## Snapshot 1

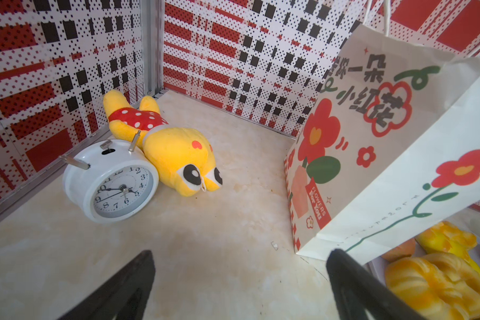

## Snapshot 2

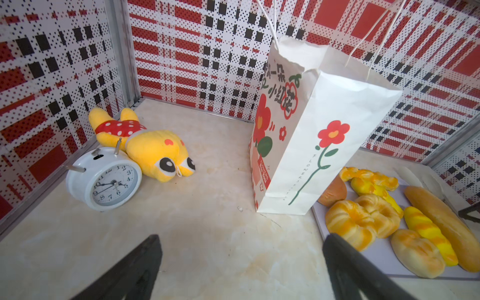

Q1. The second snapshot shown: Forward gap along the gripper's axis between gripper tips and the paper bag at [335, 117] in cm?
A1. 14.0

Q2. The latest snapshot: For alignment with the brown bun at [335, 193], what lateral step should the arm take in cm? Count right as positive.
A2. 20.9

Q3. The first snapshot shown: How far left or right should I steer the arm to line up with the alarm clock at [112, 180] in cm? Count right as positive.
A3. -14.0

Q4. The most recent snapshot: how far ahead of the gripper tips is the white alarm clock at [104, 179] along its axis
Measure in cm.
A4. 14.6

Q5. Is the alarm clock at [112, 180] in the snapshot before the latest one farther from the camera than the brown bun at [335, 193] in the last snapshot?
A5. No.

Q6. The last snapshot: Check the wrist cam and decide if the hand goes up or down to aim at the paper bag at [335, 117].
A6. up

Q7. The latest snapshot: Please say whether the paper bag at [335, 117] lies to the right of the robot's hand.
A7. Yes.

